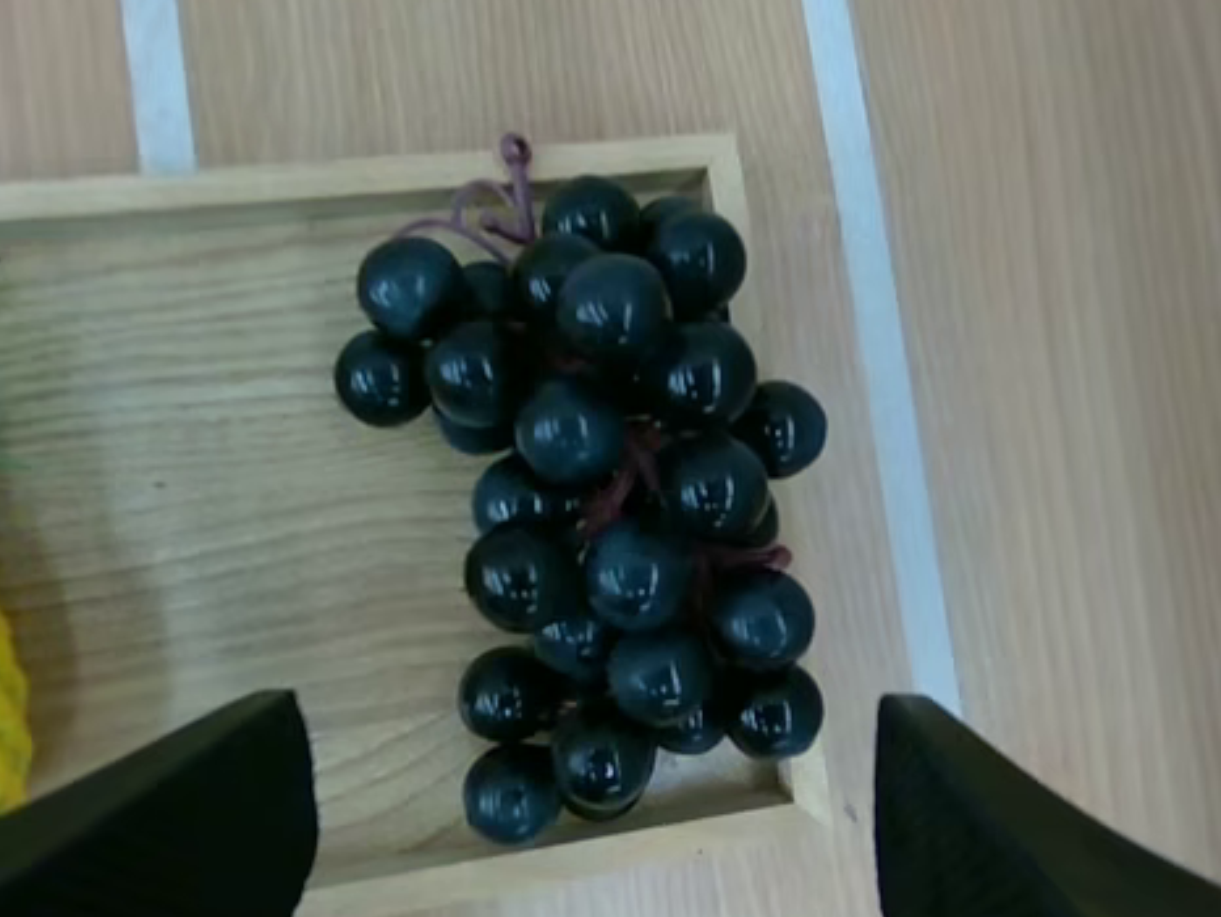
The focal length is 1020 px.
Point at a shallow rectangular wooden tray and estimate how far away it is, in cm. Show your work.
Position in the image: (192, 538)
Edges: (272, 170), (425, 906)
Apparent span = sqrt((425 - 272)^2 + (906 - 170)^2) = 752 px
True span: about 16.0 cm
Depth = focal length * true span / apparent span = 1020 * 16.0 / 752 = 21.7 cm
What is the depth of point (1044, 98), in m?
0.27
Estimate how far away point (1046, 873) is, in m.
0.07
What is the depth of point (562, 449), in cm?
18.9
